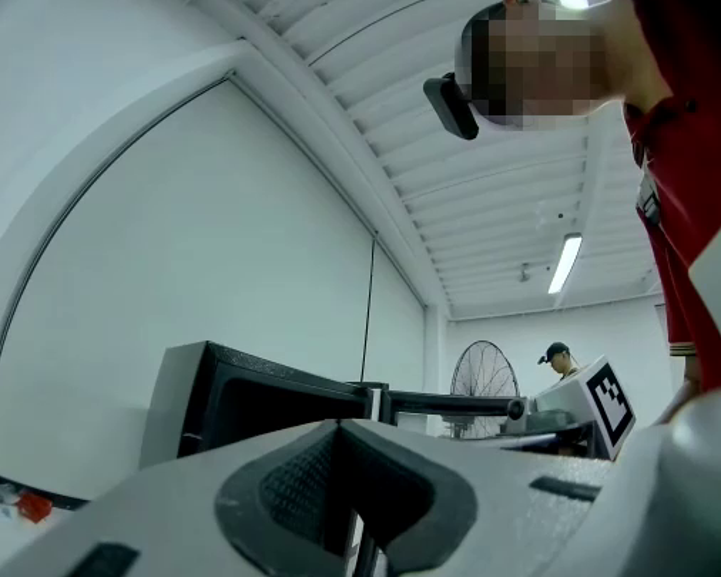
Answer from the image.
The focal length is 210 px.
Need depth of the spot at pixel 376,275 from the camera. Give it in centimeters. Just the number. 218.7
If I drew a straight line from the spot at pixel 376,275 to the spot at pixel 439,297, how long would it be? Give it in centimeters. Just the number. 191.6
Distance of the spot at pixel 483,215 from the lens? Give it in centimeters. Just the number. 240.2
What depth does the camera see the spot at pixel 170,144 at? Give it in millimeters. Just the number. 663
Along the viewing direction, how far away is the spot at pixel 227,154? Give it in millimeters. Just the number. 931
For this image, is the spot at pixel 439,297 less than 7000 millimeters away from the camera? Yes.
